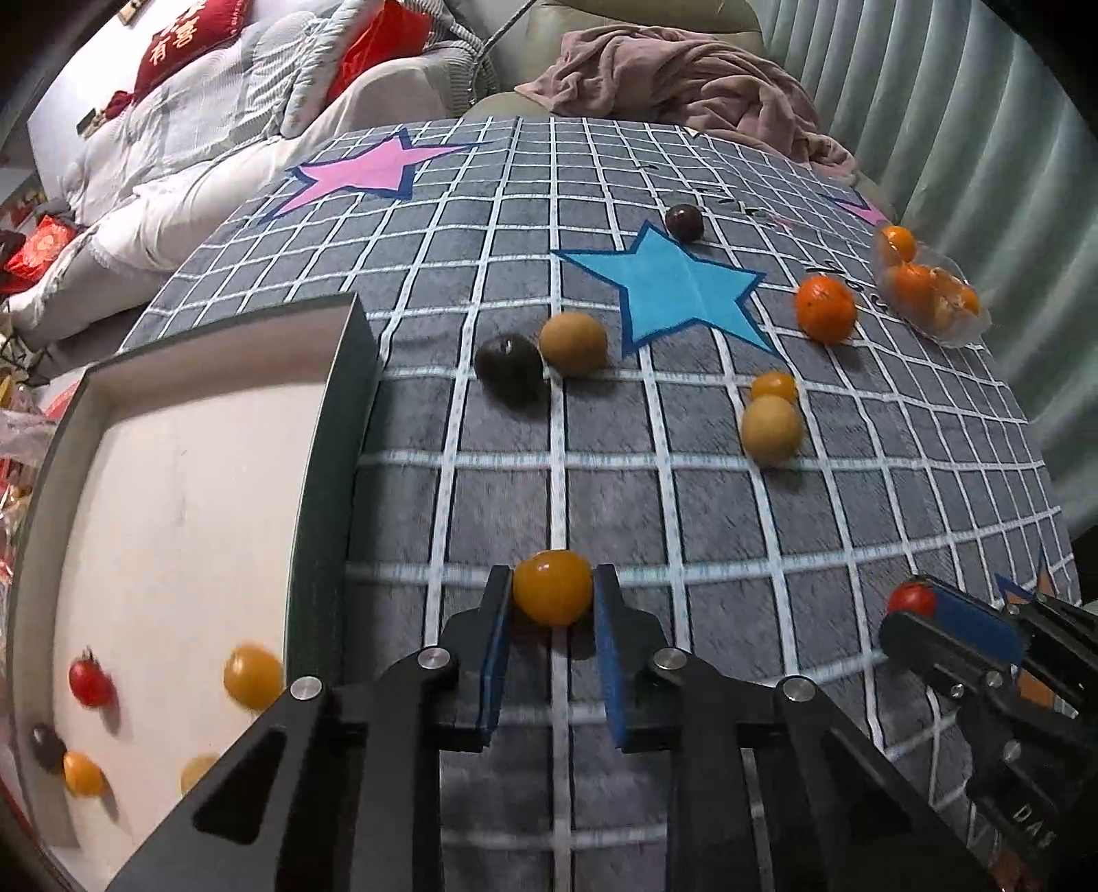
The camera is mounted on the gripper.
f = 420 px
If you cropped inward from the left edge of this photo, which would be cut off first, the tangerine at (825, 309) or the brown fruit at (574, 344)?
A. the tangerine
B. the brown fruit
B
Someone facing the camera is told to glance toward the box at (337, 440). With 12 o'clock straight ahead, should they glance nearer 9 o'clock or 3 o'clock?
A. 9 o'clock
B. 3 o'clock
B
Drawing a vertical line through the blue star at (676, 292), how many of the dark plum at (510, 364) and the blue star at (676, 292) lie strictly to its left in the picture: one or none?
A. none
B. one
B
Which side should I shove the tangerine at (825, 309) from, right or left, so it slides out of the frame across the closer side edge?
A. right
B. left
B
Which of the yellow tomato at (553, 587) or the dark plum at (510, 364) has the larger y coordinate if y increases upward in the image?
A. the yellow tomato
B. the dark plum
B
If a gradient fades the image to black at its top edge, which of the dark plum at (510, 364) or the yellow tomato at (553, 587) would be dimmed more?
A. the yellow tomato
B. the dark plum
B
